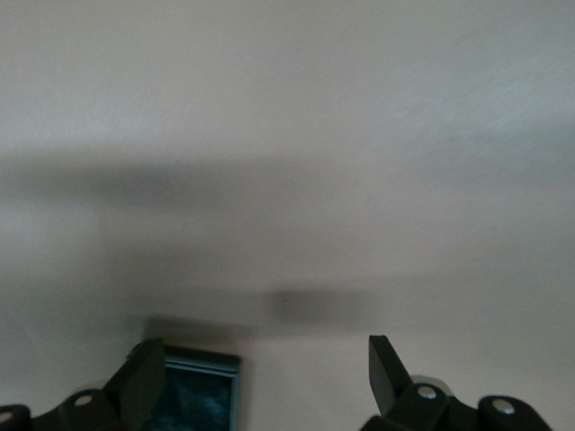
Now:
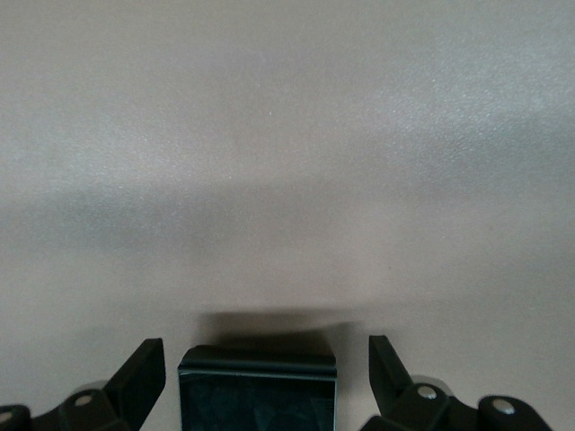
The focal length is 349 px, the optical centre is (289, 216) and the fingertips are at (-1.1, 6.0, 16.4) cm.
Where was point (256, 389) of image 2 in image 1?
[180, 377]
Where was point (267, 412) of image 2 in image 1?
[188, 394]
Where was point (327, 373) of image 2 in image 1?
[229, 371]
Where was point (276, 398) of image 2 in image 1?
[193, 385]
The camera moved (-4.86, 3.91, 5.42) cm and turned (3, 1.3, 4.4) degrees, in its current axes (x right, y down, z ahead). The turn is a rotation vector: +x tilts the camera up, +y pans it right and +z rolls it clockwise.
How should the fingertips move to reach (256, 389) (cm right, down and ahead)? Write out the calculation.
In image 1: (180, 377)
Lens distortion: small
With the camera's turn undone = (180, 377) rotated by (-3, -1.3, -4.4) degrees = (182, 410)
Parallax in x = 182 - 256 = -74 px
Pixels from centre = 182 - 289 = -107 px
Depth = (focal length × move right - pixels from centre × move ahead) / parallax = (349 × (-4.86) - (-107) × 5.42) / (-74) = (-1696.14 - (-579.94)) / (-74) = -1116.2 / (-74) = 15.1 cm
Right of the camera = (x - centre x) × depth / focal length = (256 - 289) × 15.1 / 349 = -1.4 cm
Down from the camera = (y - centre y) × depth / focal length = (389 - 216) × 15.1 / 349 = 7.5 cm
From the fingertips = (right, down, depth) - fingertips = (-1.4, 7.5, 15.1) - (-1.1, 6.0, 16.4) = (-0.3, 1.5, -1.3) cm
Between the fingers? maybe
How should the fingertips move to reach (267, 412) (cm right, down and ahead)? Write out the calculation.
In image 1: (188, 394)
Lens distortion: small
With the camera's turn undone = (188, 394) rotated by (-3, -1.3, -4.4) degrees = (191, 427)
Parallax in x = 191 - 267 = -76 px
Pixels from centre = 191 - 289 = -98 px
Depth = (focal length × move right - pixels from centre × move ahead) / parallax = (349 × (-4.86) - (-98) × 5.42) / (-76) = (-1696.14 - (-531.16)) / (-76) = -1164.98 / (-76) = 15.3 cm
Right of the camera = (x - centre x) × depth / focal length = (267 - 289) × 15.3 / 349 = -1.0 cm
Down from the camera = (y - centre y) × depth / focal length = (412 - 216) × 15.3 / 349 = 8.6 cm
From the fingertips = (right, down, depth) - fingertips = (-1.0, 8.6, 15.3) - (-1.1, 6.0, 16.4) = (0.1, 2.6, -1.1) cm
Between the fingers? no
